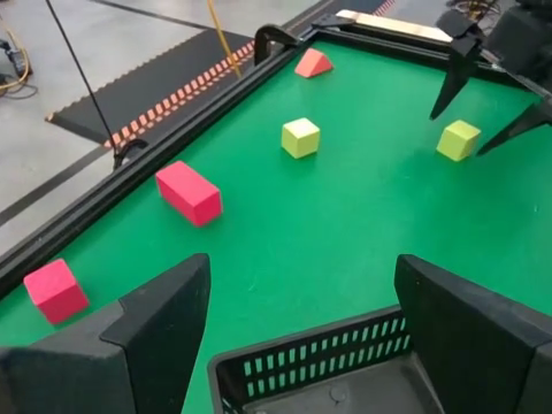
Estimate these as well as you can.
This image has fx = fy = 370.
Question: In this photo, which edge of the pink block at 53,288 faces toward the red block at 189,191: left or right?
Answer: right

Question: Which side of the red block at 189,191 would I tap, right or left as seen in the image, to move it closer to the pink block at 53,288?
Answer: right

